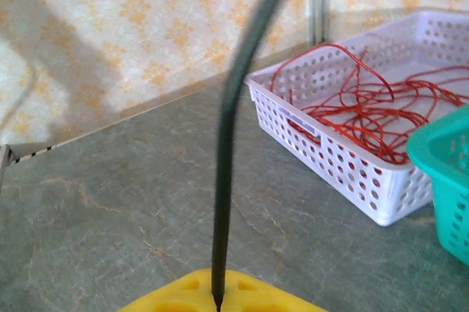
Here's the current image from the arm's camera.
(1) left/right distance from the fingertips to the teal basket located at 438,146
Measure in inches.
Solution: Right: 6.4 inches.
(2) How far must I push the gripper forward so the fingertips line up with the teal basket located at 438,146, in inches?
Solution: 5.6 inches.
